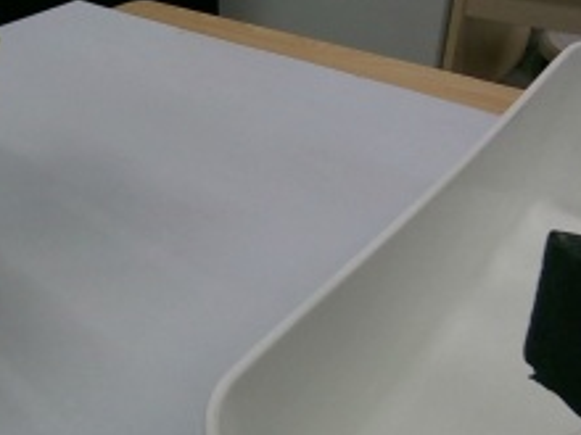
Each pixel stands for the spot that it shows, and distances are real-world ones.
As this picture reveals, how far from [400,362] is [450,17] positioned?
4.630ft

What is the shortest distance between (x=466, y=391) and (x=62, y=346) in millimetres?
173

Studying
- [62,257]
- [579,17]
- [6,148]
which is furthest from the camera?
[579,17]

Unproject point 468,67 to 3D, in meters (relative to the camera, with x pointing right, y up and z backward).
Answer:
(0.486, 0.421, -1.693)

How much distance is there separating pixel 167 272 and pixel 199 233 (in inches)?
1.38

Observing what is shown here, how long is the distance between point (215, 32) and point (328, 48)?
0.422ft

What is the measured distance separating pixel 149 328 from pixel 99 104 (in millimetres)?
258

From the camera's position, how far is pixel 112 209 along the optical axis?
1.103 feet

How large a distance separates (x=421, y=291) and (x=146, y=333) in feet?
0.401

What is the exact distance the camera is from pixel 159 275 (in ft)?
0.953

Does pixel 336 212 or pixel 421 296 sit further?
pixel 336 212

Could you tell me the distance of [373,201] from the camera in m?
0.347

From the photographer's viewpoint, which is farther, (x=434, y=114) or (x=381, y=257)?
(x=434, y=114)

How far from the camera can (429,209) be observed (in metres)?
0.191

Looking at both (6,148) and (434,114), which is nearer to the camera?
(6,148)

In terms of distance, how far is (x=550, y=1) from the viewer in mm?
1392

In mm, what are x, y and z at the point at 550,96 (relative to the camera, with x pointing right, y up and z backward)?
(114, 55, -277)

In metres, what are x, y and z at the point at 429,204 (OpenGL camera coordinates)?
(0.042, 0.004, -0.189)

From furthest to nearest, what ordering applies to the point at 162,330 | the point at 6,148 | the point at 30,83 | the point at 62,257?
the point at 30,83 > the point at 6,148 > the point at 62,257 > the point at 162,330

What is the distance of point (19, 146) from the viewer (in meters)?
0.398

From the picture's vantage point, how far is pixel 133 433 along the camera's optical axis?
0.713 ft

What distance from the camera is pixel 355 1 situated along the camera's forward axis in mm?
1585

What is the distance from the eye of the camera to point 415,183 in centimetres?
36.2
